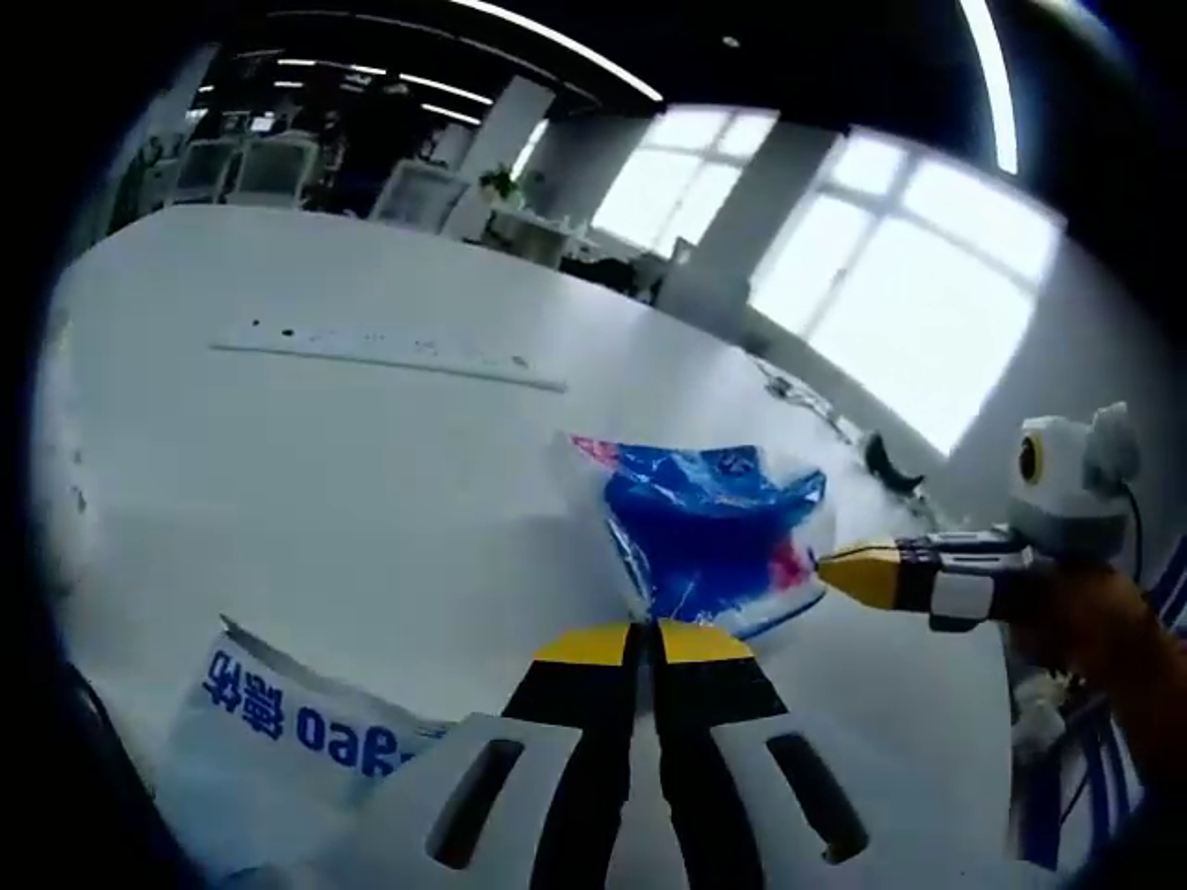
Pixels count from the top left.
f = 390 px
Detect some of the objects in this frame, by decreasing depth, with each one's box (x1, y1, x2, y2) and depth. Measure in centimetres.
1. green potted plant: [479, 165, 519, 202]; 250.3 cm
2. white office chair: [369, 159, 469, 234]; 128.5 cm
3. white plastic strip: [211, 319, 568, 393]; 22.8 cm

